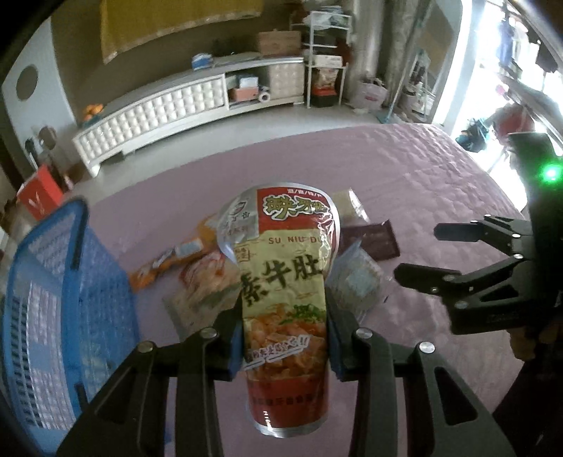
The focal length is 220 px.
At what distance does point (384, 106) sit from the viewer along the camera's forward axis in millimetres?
1457

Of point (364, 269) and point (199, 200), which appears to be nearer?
point (364, 269)

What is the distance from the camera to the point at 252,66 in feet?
3.52

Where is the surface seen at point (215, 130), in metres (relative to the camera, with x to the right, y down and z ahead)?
(-0.466, -0.701, 1.257)

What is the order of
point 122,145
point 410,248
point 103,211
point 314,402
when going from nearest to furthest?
1. point 314,402
2. point 410,248
3. point 103,211
4. point 122,145

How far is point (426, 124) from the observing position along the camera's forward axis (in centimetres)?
47.9

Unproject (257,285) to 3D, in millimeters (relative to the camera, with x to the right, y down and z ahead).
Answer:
(-13, 23, 97)

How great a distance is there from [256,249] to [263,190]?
4.6 centimetres

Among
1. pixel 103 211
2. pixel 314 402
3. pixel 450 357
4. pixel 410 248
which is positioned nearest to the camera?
pixel 314 402

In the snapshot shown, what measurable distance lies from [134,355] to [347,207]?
0.26 metres

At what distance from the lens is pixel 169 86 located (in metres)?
0.94

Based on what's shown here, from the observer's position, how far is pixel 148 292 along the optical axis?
21.4 cm

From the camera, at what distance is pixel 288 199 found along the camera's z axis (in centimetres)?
13.1

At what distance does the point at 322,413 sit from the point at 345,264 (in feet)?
0.51

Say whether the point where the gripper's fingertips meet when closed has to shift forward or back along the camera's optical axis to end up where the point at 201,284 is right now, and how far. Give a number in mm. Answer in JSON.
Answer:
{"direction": "forward", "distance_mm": 69}

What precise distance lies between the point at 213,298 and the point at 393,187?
1.006ft

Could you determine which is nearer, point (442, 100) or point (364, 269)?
point (364, 269)

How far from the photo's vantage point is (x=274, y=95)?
132.1 cm

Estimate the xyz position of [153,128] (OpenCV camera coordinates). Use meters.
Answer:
(-0.874, -0.719, 1.102)

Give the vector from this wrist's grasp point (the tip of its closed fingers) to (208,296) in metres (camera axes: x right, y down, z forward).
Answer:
(-0.077, 0.026, 0.071)

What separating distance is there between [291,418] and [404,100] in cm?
226.8

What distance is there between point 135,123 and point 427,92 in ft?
8.99

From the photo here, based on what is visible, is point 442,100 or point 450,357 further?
point 442,100

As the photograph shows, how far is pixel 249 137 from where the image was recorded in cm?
120.3

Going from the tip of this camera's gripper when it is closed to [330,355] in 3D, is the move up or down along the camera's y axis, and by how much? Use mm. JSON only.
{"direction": "down", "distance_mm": 18}

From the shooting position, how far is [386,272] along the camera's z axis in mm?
229

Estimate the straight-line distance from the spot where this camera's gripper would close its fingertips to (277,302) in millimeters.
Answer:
38
